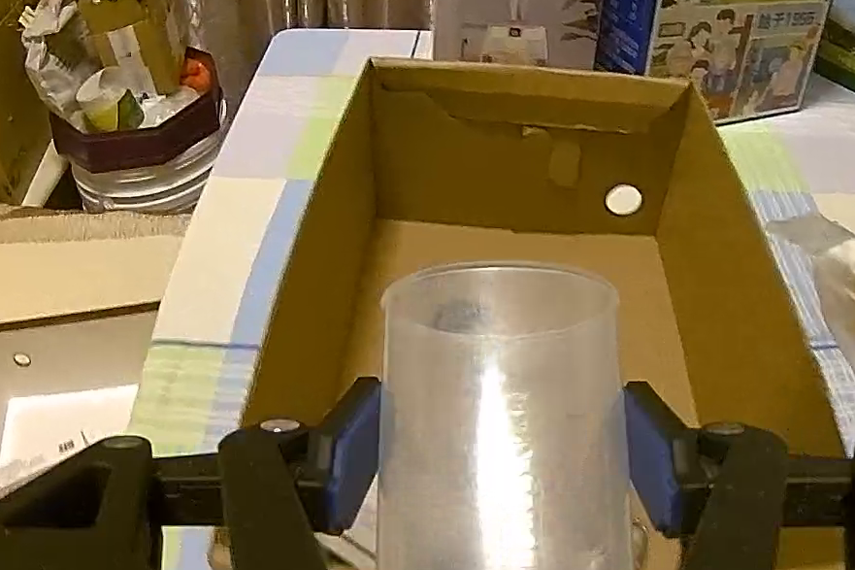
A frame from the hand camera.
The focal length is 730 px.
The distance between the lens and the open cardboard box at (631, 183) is 497 millimeters.
